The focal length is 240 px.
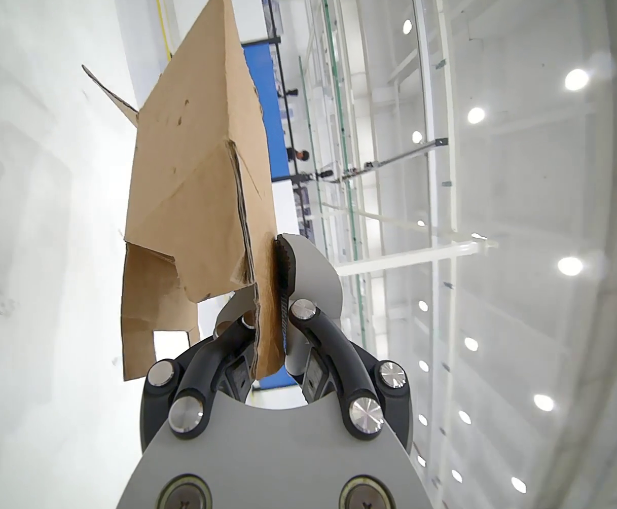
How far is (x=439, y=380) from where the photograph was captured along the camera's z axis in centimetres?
489.4

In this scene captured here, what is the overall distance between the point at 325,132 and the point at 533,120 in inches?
122.71

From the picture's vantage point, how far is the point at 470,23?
3.285m

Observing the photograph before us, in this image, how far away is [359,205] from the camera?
206.29 inches

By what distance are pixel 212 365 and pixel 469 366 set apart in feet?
19.545

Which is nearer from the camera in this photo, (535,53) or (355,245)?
(535,53)

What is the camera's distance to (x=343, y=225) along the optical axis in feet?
17.257

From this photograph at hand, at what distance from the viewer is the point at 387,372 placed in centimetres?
7.7

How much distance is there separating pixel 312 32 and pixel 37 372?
5677 mm

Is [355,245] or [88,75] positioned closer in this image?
[88,75]

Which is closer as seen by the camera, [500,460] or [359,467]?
[359,467]

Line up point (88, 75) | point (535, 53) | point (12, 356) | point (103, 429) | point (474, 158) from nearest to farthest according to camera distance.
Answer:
point (12, 356) → point (103, 429) → point (88, 75) → point (535, 53) → point (474, 158)

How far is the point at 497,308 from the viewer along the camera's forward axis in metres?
4.074

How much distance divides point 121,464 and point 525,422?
5874 mm

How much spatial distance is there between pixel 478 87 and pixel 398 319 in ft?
14.691

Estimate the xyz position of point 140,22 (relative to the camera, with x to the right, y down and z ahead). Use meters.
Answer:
(-1.299, -1.799, 1.668)

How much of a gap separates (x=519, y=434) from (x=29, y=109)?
20.803 ft

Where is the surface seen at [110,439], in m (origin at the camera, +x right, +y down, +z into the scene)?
(-0.214, 0.201, 0.244)

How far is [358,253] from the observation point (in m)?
5.398

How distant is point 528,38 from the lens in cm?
281.9

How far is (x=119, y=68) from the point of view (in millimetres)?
358

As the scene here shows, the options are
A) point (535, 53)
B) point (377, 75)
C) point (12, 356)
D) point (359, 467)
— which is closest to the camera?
point (359, 467)

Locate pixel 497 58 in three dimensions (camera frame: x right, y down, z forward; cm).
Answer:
(252.2, -259.7, 316.5)
